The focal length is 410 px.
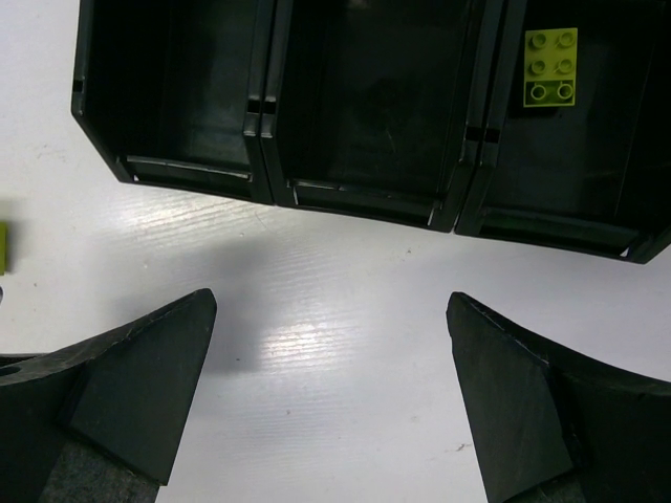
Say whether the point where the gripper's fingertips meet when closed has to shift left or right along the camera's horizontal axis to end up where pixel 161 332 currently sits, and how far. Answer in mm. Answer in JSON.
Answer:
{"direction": "left", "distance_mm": 43}

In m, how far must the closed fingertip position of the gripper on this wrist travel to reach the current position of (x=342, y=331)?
0.174

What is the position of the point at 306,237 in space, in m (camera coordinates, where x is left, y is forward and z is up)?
(0.028, 0.314, 0.009)

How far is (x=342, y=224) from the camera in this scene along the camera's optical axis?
0.309 meters

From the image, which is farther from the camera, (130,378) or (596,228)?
(596,228)

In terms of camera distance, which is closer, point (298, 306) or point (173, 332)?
point (173, 332)

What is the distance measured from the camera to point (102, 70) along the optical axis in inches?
9.93

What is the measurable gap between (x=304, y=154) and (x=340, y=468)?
248 mm

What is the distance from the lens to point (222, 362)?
0.334 metres

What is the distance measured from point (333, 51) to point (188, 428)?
0.323m

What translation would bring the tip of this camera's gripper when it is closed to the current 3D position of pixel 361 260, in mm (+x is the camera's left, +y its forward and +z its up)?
(-18, 161, 10)

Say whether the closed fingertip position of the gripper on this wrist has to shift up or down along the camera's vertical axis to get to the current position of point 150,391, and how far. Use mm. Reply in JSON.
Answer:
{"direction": "down", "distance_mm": 17}

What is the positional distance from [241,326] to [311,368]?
0.214ft

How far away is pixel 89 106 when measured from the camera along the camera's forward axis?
249 millimetres

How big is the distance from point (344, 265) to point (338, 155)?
3.22 inches

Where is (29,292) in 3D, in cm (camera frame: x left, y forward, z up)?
(27.2, 35.3, -3.8)

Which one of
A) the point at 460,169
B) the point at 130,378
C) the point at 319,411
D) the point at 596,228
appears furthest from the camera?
the point at 319,411

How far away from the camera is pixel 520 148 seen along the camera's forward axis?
28.6cm

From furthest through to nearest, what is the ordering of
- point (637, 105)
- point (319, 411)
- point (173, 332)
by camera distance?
point (319, 411) > point (637, 105) > point (173, 332)

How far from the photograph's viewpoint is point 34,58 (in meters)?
0.329

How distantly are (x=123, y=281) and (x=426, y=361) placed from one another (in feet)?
0.831

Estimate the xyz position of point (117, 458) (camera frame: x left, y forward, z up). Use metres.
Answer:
(0.049, 0.088, -0.045)

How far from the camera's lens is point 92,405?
3.14 inches

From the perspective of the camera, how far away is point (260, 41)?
226 millimetres

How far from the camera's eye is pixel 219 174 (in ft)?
0.909

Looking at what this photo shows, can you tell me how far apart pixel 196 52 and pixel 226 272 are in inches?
6.68
